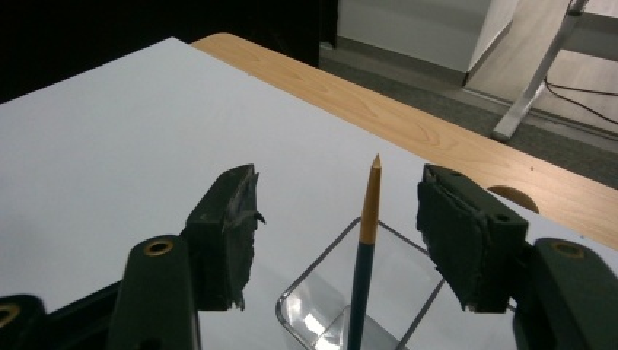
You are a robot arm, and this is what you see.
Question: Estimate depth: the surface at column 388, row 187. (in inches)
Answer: 11.5 in or so.

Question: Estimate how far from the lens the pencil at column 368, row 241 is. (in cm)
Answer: Close to 13.9 cm.

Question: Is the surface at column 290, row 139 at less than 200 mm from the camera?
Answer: no

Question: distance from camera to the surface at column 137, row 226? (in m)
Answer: Close to 0.269 m.

